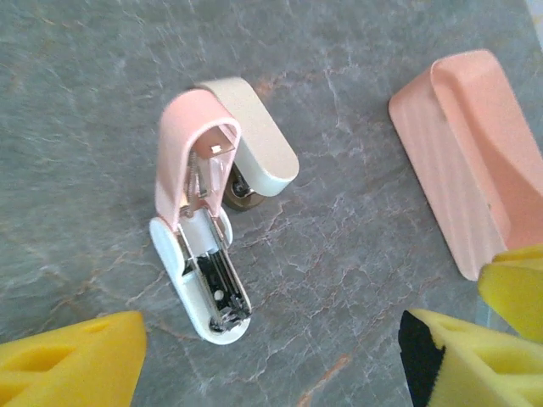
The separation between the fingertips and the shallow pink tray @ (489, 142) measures 332 mm.
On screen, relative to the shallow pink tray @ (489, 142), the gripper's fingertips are lower.
